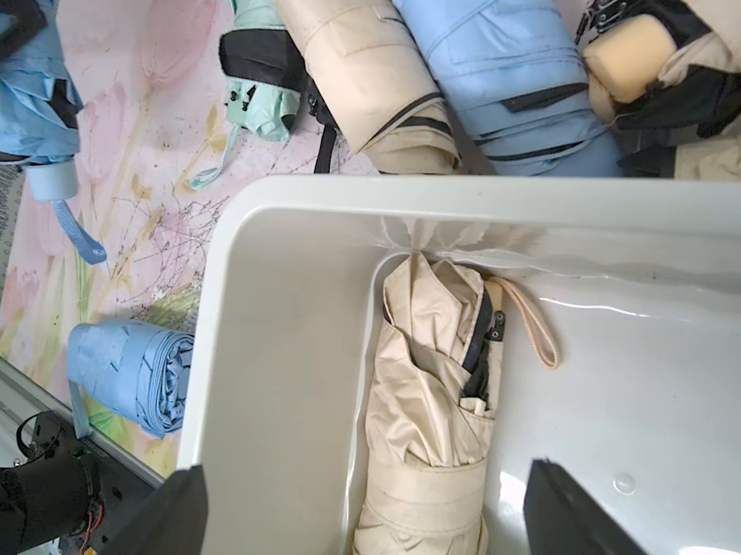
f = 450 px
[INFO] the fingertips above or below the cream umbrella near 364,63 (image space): Below.
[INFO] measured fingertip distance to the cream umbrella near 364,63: 18.3 cm.
